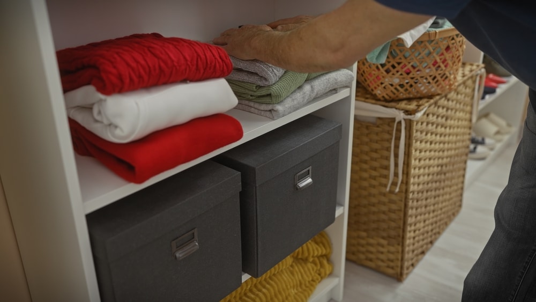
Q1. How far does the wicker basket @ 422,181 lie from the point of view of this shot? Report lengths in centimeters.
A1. 227.7 centimeters

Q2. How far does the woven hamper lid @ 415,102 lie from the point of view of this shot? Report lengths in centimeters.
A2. 214.7 centimeters

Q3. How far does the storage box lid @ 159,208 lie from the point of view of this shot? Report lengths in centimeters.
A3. 152.4 centimeters

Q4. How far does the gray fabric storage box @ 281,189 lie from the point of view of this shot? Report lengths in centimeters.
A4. 178.8 centimeters

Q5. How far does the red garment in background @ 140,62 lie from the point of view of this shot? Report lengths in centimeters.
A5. 142.8 centimeters

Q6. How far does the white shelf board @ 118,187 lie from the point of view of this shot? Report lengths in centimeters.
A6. 145.9 centimeters

